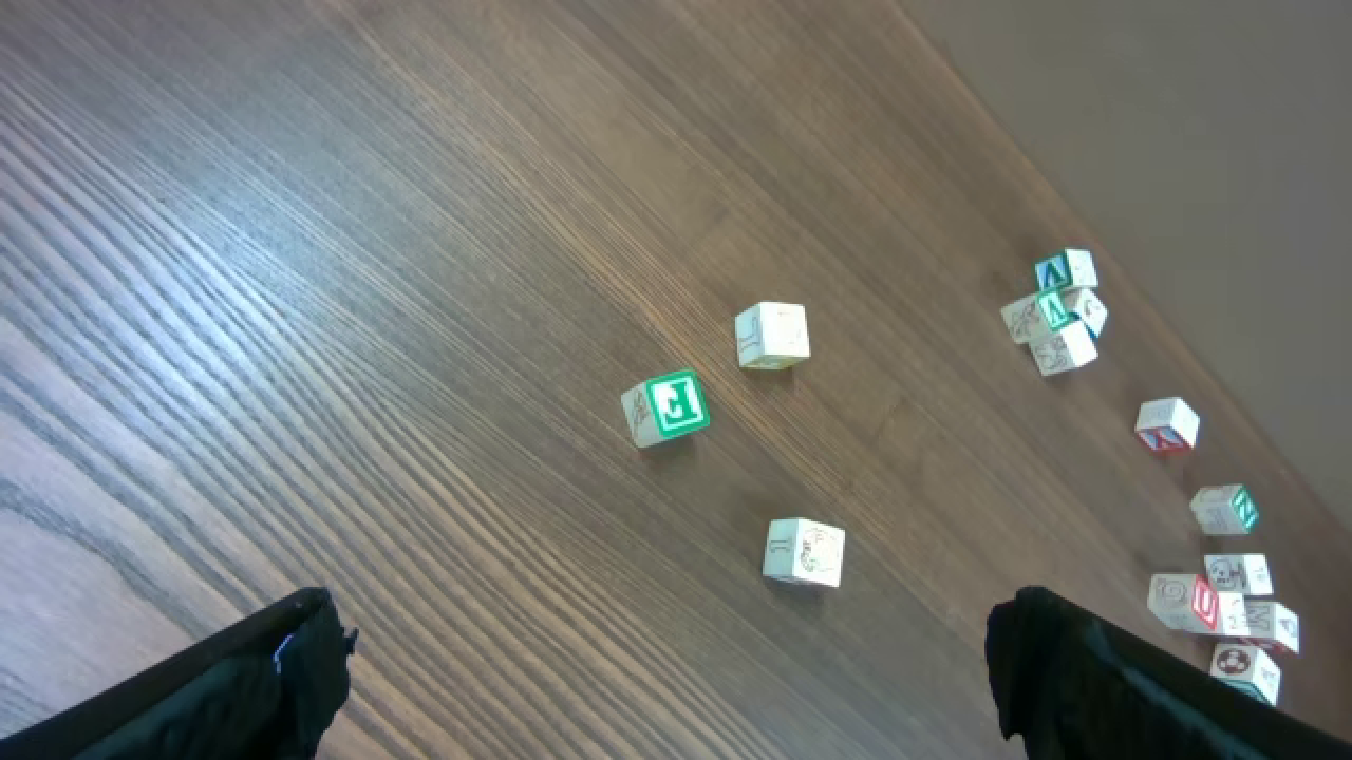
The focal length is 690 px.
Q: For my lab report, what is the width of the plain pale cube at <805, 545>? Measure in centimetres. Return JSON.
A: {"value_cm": 3.8}
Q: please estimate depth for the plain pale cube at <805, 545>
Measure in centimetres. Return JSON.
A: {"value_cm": 34.8}
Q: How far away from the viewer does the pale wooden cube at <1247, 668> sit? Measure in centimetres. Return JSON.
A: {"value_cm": 50.0}
